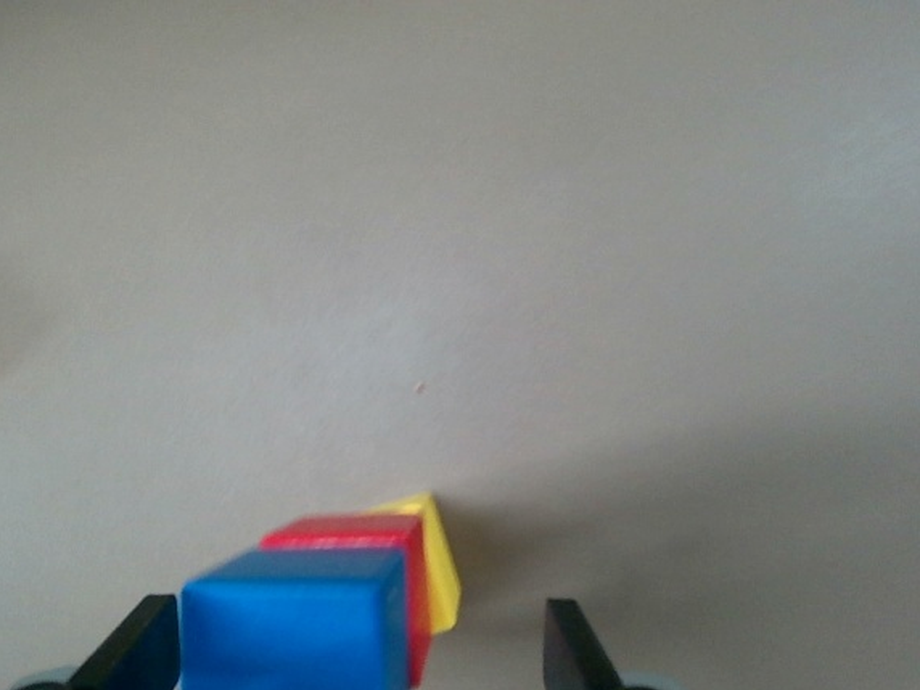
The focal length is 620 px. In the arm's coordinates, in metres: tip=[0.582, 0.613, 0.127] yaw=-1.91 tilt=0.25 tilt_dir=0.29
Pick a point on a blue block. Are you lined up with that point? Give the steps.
Blue block: pixel (301, 660)
Where the gripper would land: (368, 615)
Offset right in the picture ~ -0.009 m
Offset up in the picture ~ -0.003 m
Picture right, in the arm's axes = (cos(yaw), sin(yaw)) = (cos(-1.91), sin(-1.91)) = (-0.333, -0.943)
Picture up, in the arm's axes = (-sin(yaw), cos(yaw)) = (0.943, -0.333)
Move = offset right * picture right + offset up * picture up = -0.009 * (-0.333, -0.943) + (-0.003) * (0.943, -0.333) = (0.000, 0.009) m
Goal = tip + move = (0.582, 0.613) + (0.000, 0.009) = (0.582, 0.622) m
Distance to move = sqrt(0.000**2 + 0.009**2) = 0.009 m
Lined up (within 0.02 m)? 0.009 < 0.02, so yes
